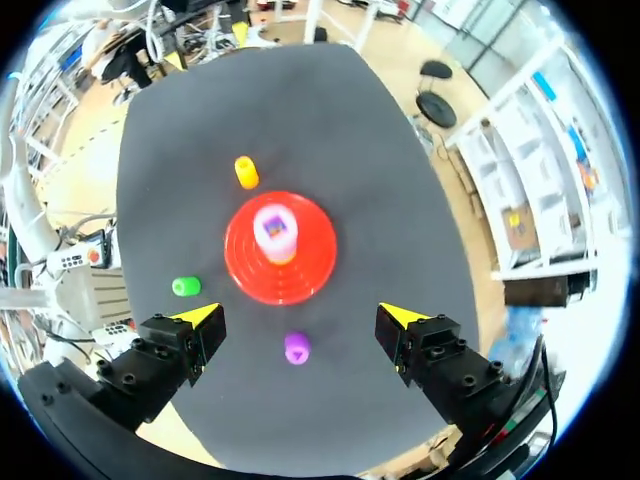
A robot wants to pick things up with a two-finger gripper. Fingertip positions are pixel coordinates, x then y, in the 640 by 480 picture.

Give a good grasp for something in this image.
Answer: [[233, 182], [262, 169]]

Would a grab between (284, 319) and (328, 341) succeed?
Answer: No

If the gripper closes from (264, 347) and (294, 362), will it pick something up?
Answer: No

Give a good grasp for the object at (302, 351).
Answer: [[278, 347], [314, 345]]

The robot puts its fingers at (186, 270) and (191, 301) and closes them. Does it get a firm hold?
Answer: Yes

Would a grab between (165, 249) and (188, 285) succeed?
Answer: No

